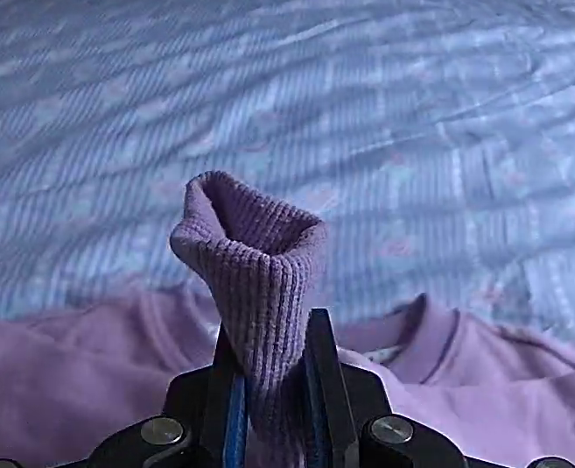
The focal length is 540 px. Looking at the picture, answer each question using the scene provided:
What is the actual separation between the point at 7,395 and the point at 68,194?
17.3 cm

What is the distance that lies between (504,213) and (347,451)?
0.33 m

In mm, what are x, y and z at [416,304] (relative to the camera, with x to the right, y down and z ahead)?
(70, 39, 288)

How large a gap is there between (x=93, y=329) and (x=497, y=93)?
47.4 centimetres

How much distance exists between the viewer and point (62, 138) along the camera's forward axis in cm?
41.2

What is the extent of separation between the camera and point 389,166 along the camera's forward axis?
400 mm

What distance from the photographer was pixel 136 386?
23.7 centimetres

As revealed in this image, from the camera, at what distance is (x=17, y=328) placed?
241 millimetres

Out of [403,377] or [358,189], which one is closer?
[403,377]

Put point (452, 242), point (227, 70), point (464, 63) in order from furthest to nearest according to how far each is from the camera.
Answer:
point (464, 63)
point (227, 70)
point (452, 242)

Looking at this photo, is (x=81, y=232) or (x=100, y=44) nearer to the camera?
(x=81, y=232)

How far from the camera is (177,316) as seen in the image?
26.7cm

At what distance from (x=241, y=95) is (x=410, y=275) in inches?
10.01

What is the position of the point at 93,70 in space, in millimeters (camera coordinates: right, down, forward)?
(-203, -168, 520)

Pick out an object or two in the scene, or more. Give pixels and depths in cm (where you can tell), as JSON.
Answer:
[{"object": "lilac sweatshirt", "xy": [510, 420]}, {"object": "blue bedspread", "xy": [265, 69], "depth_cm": 53.4}]

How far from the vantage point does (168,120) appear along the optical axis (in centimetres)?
44.1

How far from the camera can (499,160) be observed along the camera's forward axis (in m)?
0.42

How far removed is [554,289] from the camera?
0.31m
